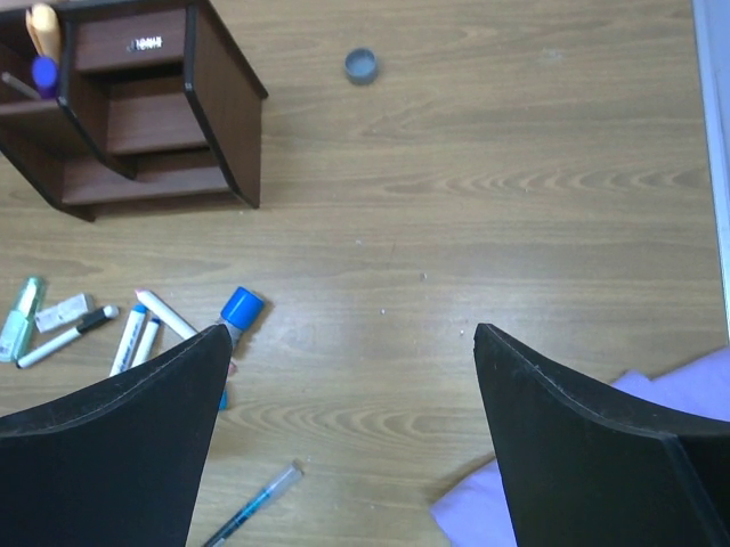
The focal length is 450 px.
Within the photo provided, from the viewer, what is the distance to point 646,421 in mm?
68

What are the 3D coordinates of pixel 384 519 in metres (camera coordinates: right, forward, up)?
(0.014, 0.362, -0.198)

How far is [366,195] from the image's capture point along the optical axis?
0.425m

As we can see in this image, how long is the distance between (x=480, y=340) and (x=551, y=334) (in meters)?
0.264

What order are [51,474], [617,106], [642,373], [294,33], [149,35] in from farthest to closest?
[294,33] → [617,106] → [642,373] → [149,35] → [51,474]

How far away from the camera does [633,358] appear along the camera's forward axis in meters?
0.362

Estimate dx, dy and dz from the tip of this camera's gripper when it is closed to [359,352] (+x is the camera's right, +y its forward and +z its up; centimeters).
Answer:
(-0.1, 24.5, -4.8)

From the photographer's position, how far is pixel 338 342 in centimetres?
39.9

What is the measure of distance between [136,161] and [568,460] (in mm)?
437

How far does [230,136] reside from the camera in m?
0.379

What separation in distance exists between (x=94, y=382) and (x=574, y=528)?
0.459 meters

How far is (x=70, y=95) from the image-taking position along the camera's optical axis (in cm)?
33.5

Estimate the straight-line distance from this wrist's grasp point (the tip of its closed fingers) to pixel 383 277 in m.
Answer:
0.258

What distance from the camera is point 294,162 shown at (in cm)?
44.3

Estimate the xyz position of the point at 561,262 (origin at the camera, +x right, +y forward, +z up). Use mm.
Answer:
(168, 386, 11)

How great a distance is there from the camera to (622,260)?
0.380 m

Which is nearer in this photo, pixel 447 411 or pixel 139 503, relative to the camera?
pixel 139 503

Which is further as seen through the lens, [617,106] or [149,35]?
[617,106]

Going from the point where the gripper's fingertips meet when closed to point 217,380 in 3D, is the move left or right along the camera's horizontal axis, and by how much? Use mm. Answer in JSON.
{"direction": "left", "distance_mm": 40}

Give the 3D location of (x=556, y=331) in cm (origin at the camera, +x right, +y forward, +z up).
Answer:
(15.8, 37.5, -4.6)

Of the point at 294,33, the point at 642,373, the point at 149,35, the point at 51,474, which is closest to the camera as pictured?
the point at 51,474

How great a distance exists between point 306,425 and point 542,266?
247mm

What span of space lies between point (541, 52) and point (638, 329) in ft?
0.903

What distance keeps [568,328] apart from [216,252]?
32.8 cm

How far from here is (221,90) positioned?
1.200 feet

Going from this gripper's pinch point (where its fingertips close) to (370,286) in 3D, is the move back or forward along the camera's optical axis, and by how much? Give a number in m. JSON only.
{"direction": "forward", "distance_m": 0.256}

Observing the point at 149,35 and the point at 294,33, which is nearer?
the point at 149,35
